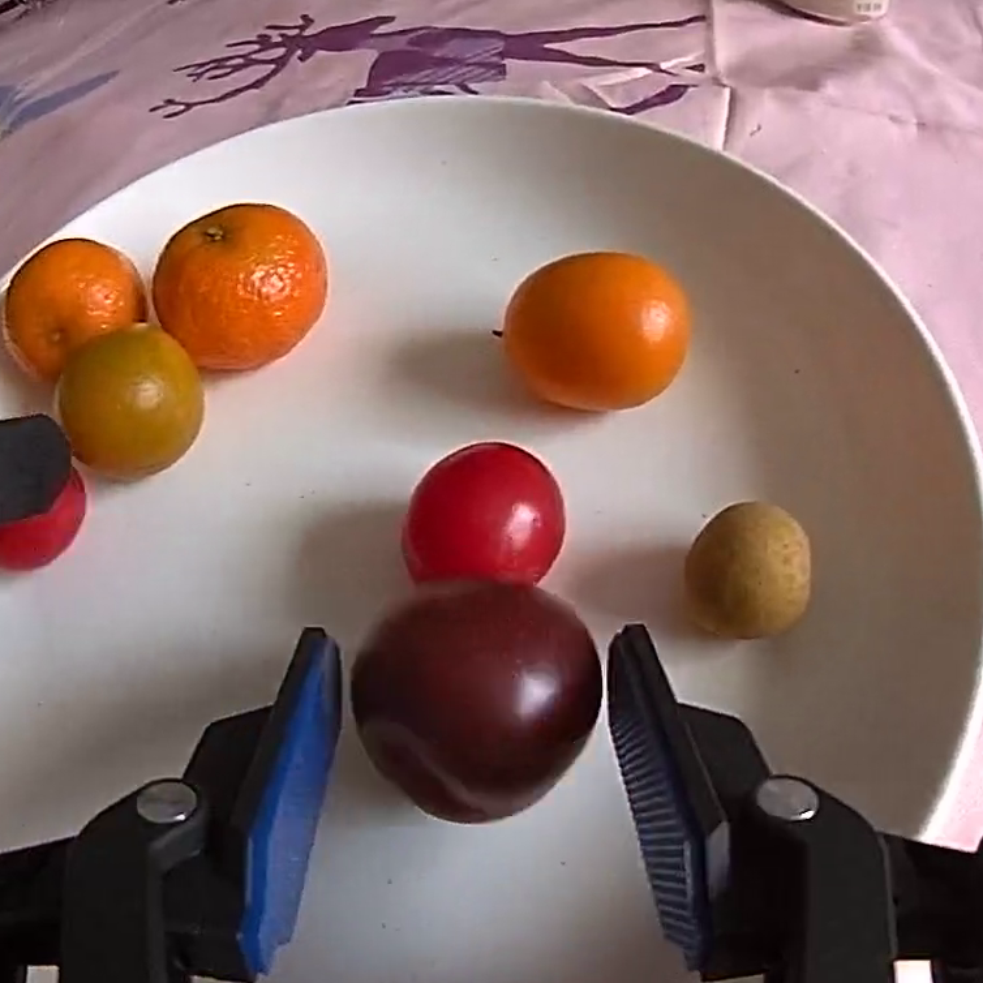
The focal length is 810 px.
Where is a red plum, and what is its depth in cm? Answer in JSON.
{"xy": [486, 516], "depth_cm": 14.2}
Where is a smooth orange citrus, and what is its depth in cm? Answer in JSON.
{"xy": [597, 330], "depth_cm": 16.2}
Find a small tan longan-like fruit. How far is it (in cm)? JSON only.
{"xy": [750, 571], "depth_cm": 13.4}
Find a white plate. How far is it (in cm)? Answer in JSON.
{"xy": [884, 406], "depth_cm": 15.1}
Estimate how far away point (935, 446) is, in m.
0.138
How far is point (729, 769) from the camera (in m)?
0.082
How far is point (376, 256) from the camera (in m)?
0.222
